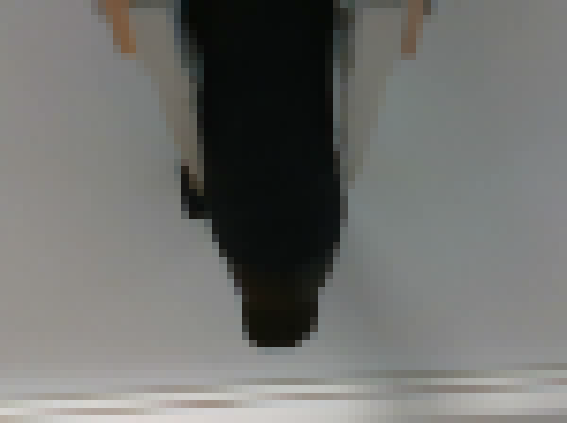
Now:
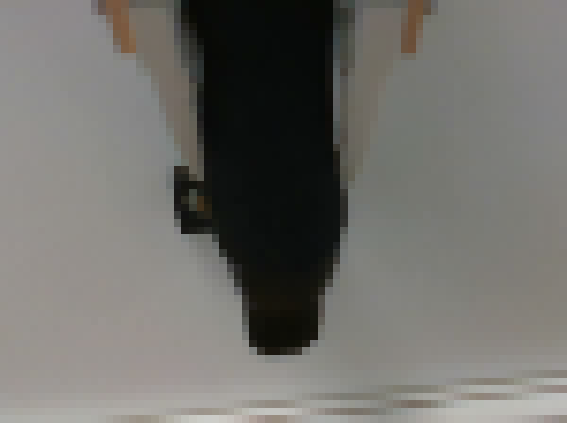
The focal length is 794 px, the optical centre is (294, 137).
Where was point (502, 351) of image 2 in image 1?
out of view
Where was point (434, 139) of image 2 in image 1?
out of view
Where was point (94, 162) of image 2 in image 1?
out of view
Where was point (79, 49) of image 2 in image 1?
out of view
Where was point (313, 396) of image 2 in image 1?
out of view
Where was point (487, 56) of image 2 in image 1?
out of view
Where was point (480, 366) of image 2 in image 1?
out of view
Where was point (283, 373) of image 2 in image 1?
out of view
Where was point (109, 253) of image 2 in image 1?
out of view
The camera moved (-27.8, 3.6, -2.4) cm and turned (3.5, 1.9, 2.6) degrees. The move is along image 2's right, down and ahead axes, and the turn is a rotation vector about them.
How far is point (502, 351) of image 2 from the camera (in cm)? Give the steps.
Same point in image 1: out of view, so can't triangulate
Depth ≈ 31.7 cm
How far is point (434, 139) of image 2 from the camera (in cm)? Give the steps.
Same point in image 1: out of view, so can't triangulate
Depth ≈ 27.2 cm
